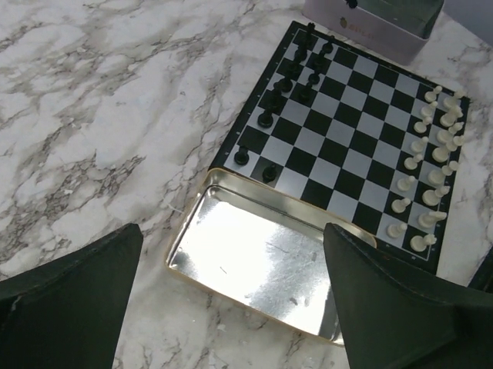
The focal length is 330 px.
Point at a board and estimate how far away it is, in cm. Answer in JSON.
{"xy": [349, 146], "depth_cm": 42.0}
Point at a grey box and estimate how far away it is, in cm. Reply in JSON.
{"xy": [372, 15], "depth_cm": 47.2}
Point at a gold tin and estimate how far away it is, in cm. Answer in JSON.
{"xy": [264, 254], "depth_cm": 36.7}
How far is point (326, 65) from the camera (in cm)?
46.7
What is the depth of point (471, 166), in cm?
45.5
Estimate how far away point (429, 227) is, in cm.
38.7
